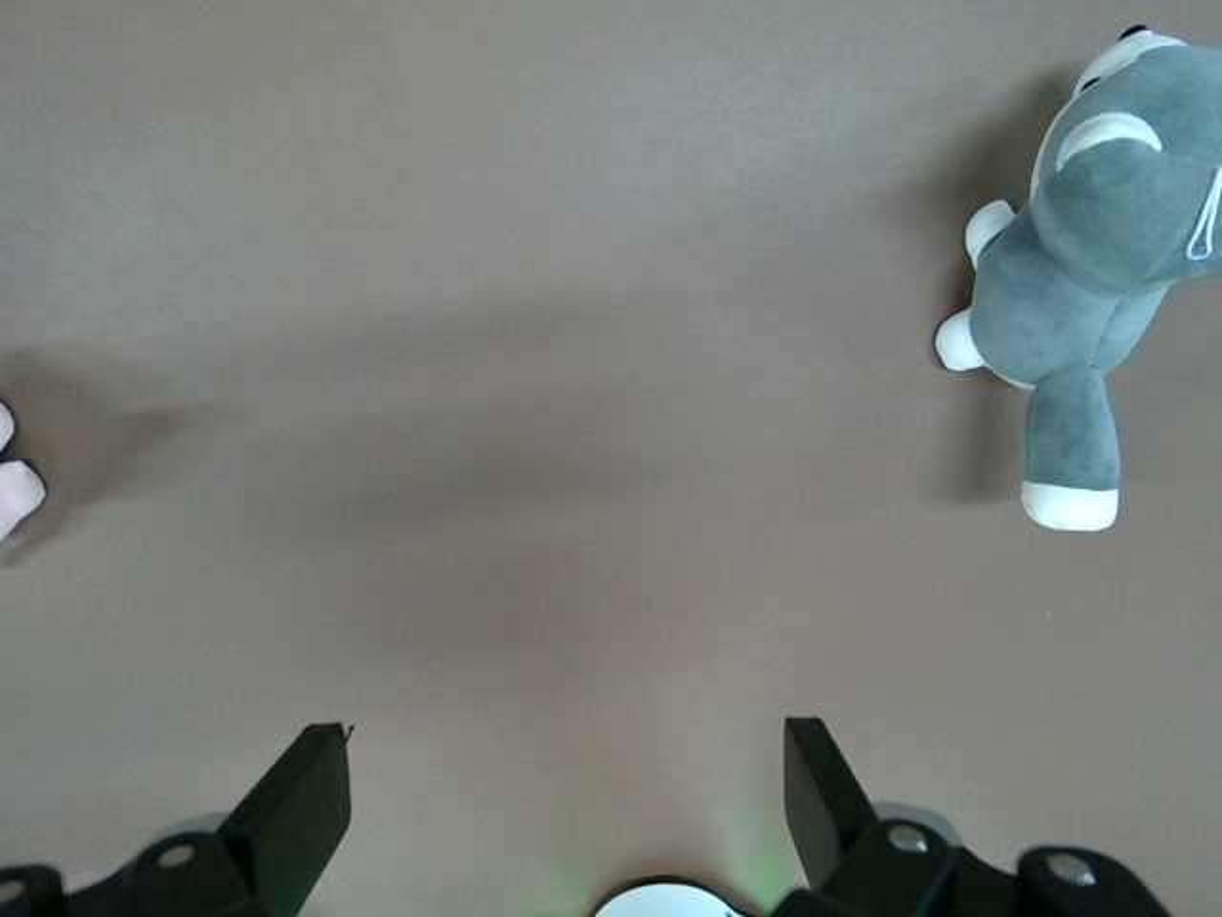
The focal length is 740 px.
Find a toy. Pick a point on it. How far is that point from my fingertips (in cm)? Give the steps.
Where the fingertips would meet: pixel (566, 730), depth ~ 16.4 cm
Toy: pixel (1117, 218), depth ~ 36.0 cm
Ahead = object depth - fingertip depth = 36.0 - 16.4 = 19.6 cm
Right of the fingertips ~ 25.8 cm
Down from the fingertips ~ -17.9 cm
Distance = sqrt(ahead**2 + right**2 + down**2) = sqrt(19.6**2 + 25.8**2 + (-17.9)**2) = 37.0 cm
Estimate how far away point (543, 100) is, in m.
0.47
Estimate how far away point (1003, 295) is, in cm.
44.7
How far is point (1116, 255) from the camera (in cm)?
37.7
